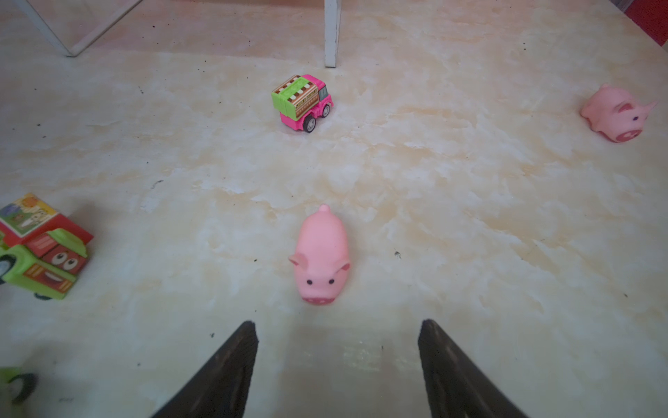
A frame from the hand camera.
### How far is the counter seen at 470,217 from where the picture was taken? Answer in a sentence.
The counter seen at 470,217 lies at roughly 16.6 centimeters from the camera.

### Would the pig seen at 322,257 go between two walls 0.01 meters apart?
Nope.

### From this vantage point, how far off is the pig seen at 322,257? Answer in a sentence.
The pig seen at 322,257 appears at a camera distance of 12.3 centimeters.

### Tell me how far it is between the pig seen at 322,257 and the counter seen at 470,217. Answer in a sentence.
A string stretched from the pig seen at 322,257 to the counter seen at 470,217 would measure 11.2 centimeters.

